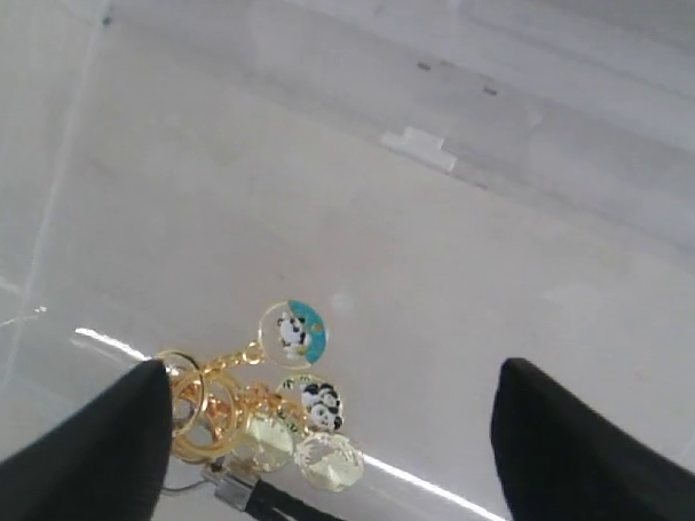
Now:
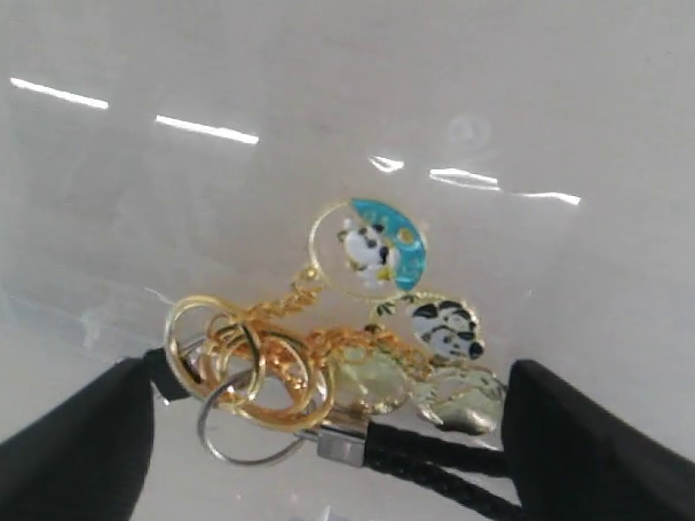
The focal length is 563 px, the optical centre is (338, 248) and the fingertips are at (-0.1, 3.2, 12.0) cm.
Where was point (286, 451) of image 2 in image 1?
[192, 487]
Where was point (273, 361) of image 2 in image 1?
[210, 407]
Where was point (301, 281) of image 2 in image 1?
[246, 348]
